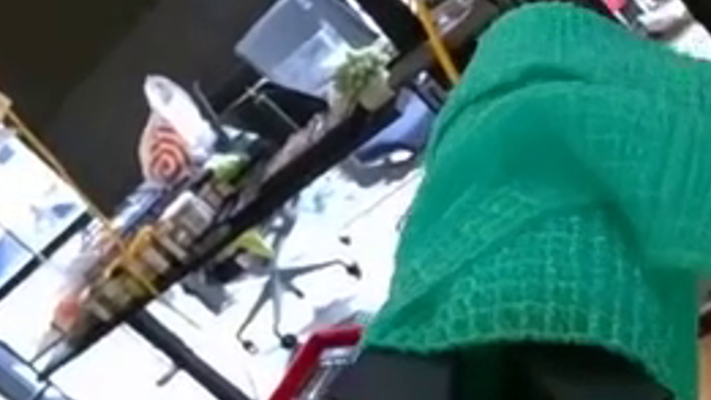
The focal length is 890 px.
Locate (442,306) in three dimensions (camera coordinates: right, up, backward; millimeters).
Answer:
(9, -11, -96)

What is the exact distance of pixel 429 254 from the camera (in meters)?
0.103

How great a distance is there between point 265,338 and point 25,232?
4.143 feet

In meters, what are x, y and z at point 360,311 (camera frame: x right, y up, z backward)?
(0.022, -0.441, -3.495)

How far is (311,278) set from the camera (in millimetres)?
3677

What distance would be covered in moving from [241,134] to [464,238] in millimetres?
2751

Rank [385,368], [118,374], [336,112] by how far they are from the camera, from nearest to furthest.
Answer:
[385,368] → [336,112] → [118,374]

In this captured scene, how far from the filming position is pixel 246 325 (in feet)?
12.298

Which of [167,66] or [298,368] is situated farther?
[167,66]

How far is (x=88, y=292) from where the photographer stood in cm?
262.7

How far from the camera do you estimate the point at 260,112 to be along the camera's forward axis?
2.655 m

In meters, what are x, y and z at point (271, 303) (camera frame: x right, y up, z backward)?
(-0.354, -0.434, -3.714)

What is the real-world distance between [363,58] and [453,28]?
3.371 feet

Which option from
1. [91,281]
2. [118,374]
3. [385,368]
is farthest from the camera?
[118,374]

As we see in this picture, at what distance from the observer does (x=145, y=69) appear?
3609 mm

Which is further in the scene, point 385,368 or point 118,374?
point 118,374

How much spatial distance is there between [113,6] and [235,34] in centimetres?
50.8

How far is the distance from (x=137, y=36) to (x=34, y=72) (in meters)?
0.499

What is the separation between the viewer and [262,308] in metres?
3.726

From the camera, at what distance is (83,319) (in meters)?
2.675

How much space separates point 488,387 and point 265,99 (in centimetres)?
255.2

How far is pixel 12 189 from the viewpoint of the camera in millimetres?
3978
